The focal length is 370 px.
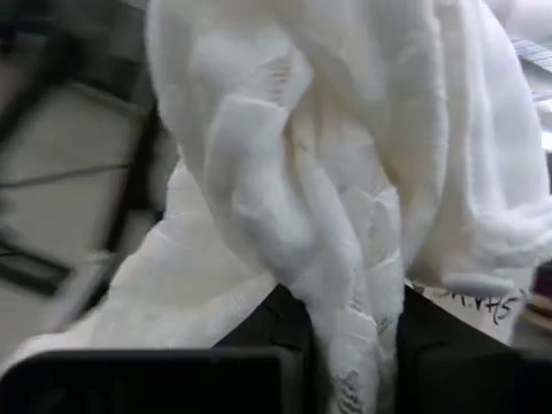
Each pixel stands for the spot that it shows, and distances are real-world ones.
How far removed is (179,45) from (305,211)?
0.152 ft

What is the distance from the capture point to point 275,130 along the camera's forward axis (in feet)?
0.27

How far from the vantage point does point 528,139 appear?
0.348 feet

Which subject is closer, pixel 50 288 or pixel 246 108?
pixel 246 108

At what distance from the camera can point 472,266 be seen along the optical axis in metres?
0.09

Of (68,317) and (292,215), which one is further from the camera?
(68,317)

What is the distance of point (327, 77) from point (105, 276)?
586 millimetres

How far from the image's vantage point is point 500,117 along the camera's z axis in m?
0.10

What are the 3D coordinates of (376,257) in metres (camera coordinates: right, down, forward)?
(0.023, 0.011, 0.082)

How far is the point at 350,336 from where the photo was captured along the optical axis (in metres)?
0.07

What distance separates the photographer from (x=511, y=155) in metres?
0.10

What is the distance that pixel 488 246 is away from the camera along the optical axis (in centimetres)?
8.9

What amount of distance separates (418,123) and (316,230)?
0.117 ft

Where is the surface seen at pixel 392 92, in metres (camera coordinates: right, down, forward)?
(0.027, -0.027, 0.085)

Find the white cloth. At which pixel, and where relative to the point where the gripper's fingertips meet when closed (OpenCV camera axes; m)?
(353, 344), offset (-0.001, 0.008, -0.036)

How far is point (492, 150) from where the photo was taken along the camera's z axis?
0.324 ft

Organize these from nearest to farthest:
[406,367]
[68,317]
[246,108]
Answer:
[406,367] < [246,108] < [68,317]

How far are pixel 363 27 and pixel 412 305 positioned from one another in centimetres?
6.1
